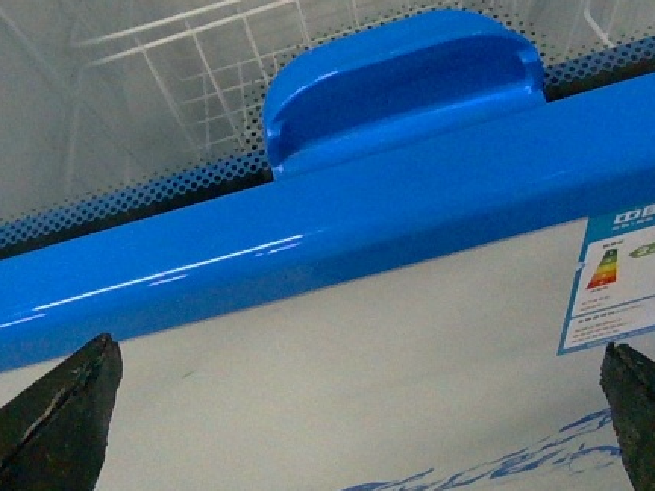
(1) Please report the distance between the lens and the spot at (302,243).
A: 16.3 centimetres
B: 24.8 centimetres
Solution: A: 16.3 centimetres
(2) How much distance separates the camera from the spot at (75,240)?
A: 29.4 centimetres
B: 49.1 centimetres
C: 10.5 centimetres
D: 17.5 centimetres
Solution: D: 17.5 centimetres
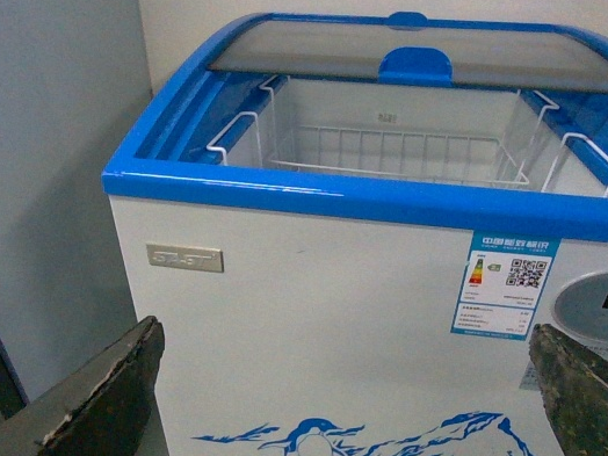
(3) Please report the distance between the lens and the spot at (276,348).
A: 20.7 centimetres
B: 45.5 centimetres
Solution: B: 45.5 centimetres
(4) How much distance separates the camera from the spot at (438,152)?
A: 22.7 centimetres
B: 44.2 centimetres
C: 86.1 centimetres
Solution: C: 86.1 centimetres
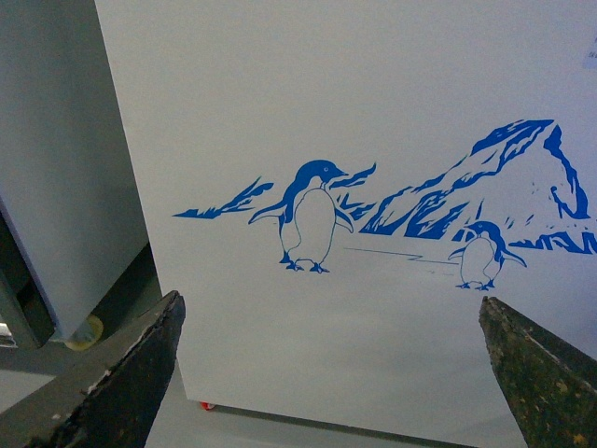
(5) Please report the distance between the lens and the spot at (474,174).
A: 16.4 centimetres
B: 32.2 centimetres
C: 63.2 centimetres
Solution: B: 32.2 centimetres
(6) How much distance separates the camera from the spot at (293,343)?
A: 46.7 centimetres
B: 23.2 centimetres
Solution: A: 46.7 centimetres
